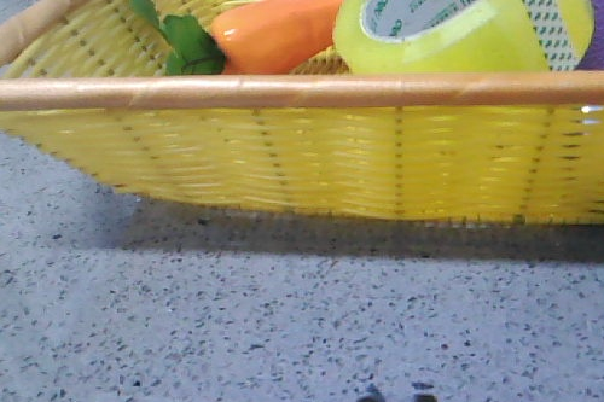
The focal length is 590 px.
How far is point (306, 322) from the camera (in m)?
0.203
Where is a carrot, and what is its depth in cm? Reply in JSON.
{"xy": [271, 29], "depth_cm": 32.9}
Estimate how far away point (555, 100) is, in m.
0.172
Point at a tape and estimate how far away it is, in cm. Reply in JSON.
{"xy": [452, 29], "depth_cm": 23.4}
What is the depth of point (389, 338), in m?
0.196
